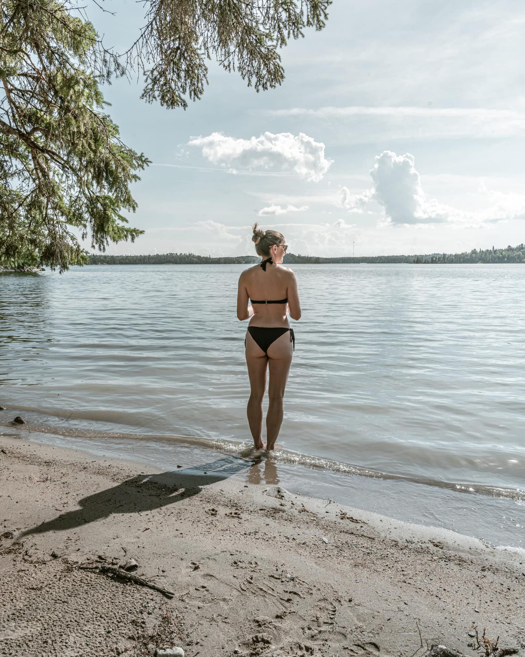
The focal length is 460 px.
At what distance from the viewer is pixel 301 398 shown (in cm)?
747

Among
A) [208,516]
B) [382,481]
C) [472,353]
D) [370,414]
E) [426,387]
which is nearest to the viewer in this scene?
[208,516]

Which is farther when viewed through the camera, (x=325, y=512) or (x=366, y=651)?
(x=325, y=512)

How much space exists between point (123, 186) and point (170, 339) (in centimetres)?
743

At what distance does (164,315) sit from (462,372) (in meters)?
13.4

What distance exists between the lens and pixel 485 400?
7359mm

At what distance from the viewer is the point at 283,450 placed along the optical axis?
207 inches

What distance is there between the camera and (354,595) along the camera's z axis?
8.10 feet

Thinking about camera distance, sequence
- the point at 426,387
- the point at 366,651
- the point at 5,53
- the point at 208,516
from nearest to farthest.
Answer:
the point at 366,651
the point at 208,516
the point at 5,53
the point at 426,387

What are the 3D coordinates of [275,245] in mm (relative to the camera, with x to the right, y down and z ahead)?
(128, -823, 4539)

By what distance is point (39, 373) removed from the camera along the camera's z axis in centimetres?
905

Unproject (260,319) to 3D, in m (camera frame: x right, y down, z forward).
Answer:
(-0.02, -0.10, 4.75)

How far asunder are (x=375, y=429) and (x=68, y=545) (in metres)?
4.22

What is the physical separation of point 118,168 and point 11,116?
146cm

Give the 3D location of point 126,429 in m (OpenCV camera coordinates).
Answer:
(-1.76, 1.31, 5.95)

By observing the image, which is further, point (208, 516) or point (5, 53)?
point (5, 53)

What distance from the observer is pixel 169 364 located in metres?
10.0

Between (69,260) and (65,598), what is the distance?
19.0ft

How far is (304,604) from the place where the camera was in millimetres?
2367

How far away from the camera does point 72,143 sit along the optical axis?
572 centimetres

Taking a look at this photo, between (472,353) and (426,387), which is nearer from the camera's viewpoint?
(426,387)

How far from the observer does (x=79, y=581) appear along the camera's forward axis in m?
2.44

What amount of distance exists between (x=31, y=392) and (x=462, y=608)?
7167 millimetres
